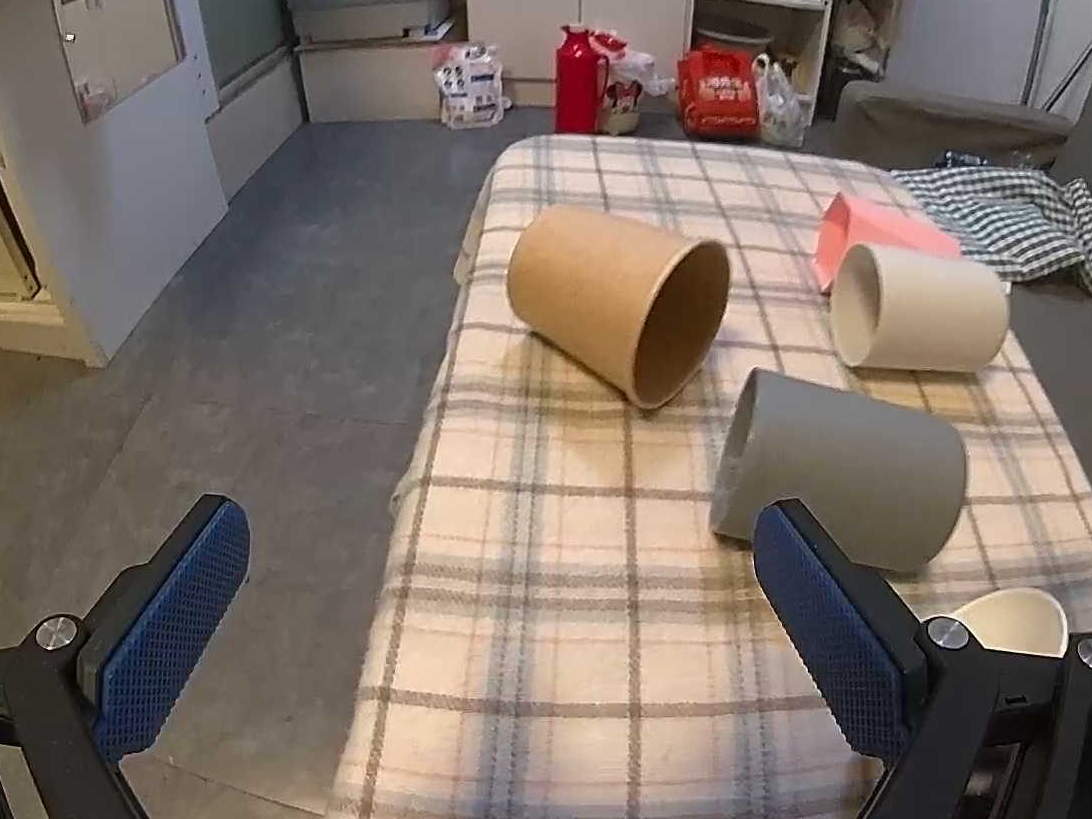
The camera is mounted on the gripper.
Prompt: The cream cylinder @ (908, 308) is the target. Which way does the brown paper cup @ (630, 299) have to move in the image to reach it, right or left?
Response: Right.

Prompt: Horizontal position check: is the cream cylinder @ (908, 308) right or left of the plaid cloth @ (597, 742) in the image?
Response: Right.

Prompt: Taking the plaid cloth @ (597, 742) as the fixed target, in which direction, right or left, must the grey cylinder @ (880, 471) travel within the frame?
Response: Left.

Prompt: Is the brown paper cup narrow enough to be grasped by fingers that can open only to 15cm?
Response: Yes.

Prompt: What is the depth of the plaid cloth @ (597, 742) relative to the cream cylinder @ (908, 308), as seen from the camera: farther or closer?
Response: Closer.

